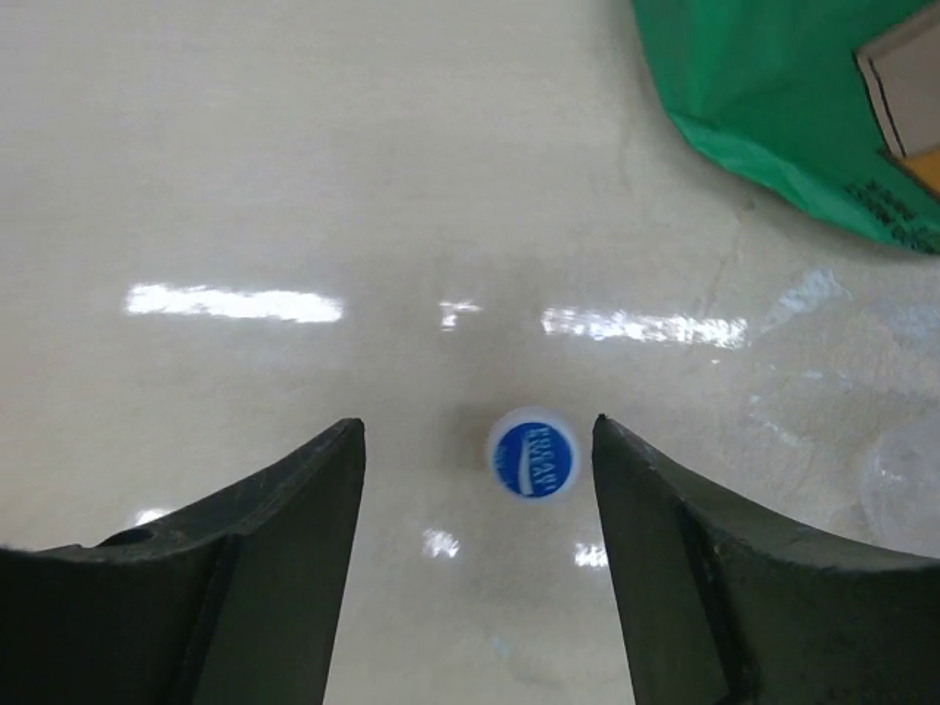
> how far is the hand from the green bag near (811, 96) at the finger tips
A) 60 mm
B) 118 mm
B)
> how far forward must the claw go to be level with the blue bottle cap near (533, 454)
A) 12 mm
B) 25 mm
A)
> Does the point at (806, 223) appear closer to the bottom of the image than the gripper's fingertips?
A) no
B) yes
A)
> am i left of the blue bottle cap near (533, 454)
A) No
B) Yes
B)
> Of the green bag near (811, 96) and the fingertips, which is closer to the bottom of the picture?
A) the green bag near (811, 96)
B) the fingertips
B)
